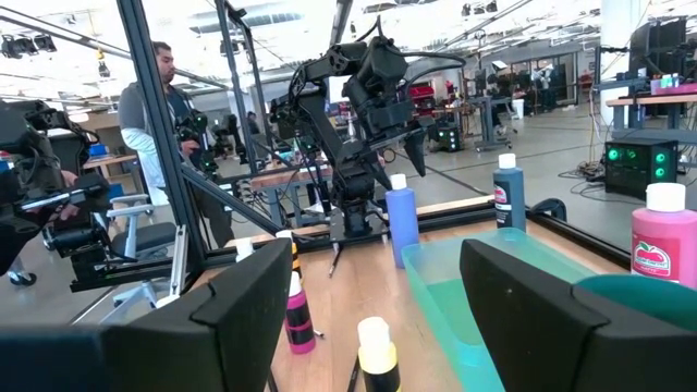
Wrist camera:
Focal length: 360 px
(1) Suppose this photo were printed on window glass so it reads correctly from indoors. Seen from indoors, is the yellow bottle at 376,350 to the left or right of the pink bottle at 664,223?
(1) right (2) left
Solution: (2) left
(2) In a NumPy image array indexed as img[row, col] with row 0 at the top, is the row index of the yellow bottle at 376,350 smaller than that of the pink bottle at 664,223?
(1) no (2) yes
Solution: (1) no
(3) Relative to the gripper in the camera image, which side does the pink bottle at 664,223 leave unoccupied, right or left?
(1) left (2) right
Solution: (1) left
